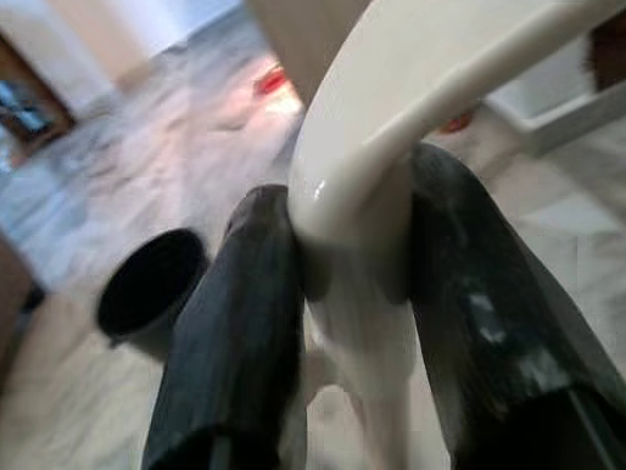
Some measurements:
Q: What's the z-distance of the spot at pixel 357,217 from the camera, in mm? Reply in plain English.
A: Looking through the camera, the spot at pixel 357,217 is about 68 mm away.
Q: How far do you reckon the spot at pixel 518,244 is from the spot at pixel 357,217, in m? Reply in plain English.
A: The 3D distance between the spot at pixel 518,244 and the spot at pixel 357,217 comes to 0.025 m.
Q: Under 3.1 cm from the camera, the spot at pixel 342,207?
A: Nope
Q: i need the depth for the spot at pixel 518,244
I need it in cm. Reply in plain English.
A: Seen from the camera, the spot at pixel 518,244 lies at a depth of 7.3 cm.
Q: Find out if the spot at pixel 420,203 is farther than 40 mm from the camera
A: Yep
